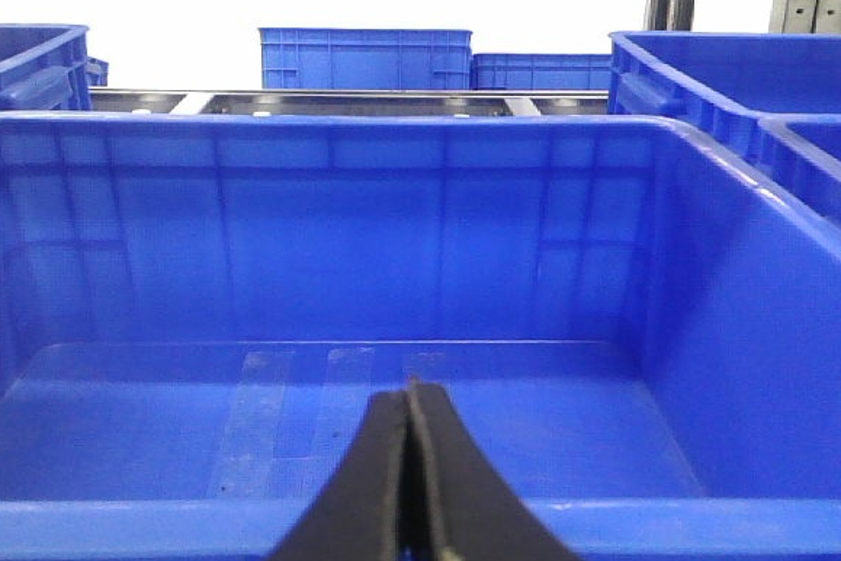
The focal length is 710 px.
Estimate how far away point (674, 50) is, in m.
0.685
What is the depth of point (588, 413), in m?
0.420
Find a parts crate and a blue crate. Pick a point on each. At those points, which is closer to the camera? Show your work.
Parts crate: pixel (39, 67), depth ≈ 59.5 cm
Blue crate: pixel (304, 58), depth ≈ 125.4 cm
Compare the depths: 59.5 < 125.4
Closer: parts crate
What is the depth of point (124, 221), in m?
0.440
